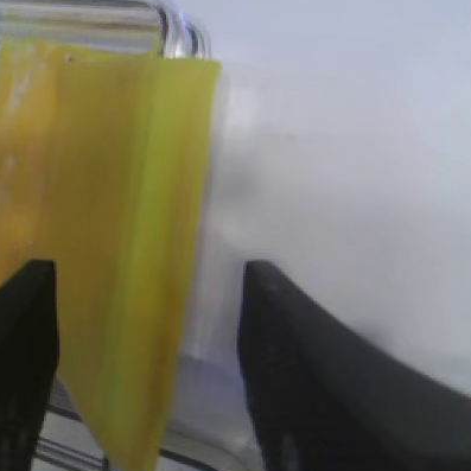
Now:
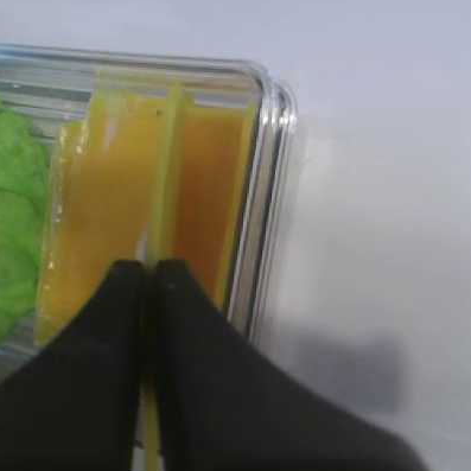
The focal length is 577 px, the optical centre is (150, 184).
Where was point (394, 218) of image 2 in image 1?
[317, 169]
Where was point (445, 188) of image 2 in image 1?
[367, 135]
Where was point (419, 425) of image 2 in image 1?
hidden
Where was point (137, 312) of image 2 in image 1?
on the gripper
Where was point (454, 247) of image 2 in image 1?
[376, 196]
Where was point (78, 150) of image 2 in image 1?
out of view
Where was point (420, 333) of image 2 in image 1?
[343, 285]
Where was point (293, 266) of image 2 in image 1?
[218, 222]
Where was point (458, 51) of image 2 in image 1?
out of view
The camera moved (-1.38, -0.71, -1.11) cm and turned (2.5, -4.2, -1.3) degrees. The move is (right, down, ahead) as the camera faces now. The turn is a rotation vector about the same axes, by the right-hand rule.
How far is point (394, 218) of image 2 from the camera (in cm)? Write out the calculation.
Same point in image 1: (317, 169)
Lens distortion: small
With the camera's turn undone = (317, 169) rotated by (-2.5, 4.2, 1.3) degrees = (364, 199)
Shift in x = 364 − 394 = -30 px
Pixels from centre = 364 − 150 = 214 px
Depth = (focal length × move right − pixels from centre × move ahead) ÷ shift = (577 × (-1.38) − 214 × (-1.11)) ÷ (-30) = (-796.26 − (-237.54)) ÷ (-30) = -558.72 ÷ (-30) = 18.6 cm
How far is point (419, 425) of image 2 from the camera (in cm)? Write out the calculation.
Same point in image 1: hidden, so can't triangulate
Depth ≈ 19.3 cm
